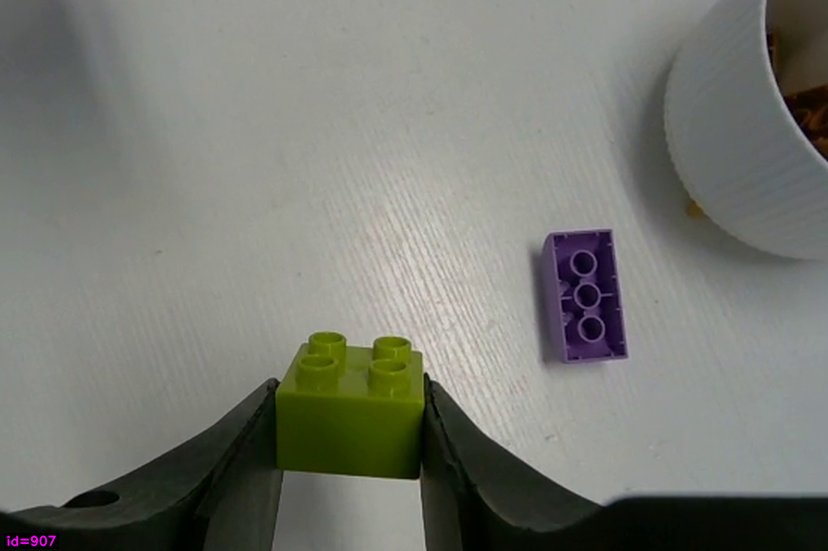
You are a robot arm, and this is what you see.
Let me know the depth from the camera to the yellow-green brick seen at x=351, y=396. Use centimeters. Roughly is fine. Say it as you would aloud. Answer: Twelve centimetres
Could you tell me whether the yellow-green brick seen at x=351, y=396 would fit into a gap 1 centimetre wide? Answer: No
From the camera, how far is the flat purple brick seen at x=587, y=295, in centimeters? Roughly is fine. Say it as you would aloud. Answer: Twenty-nine centimetres
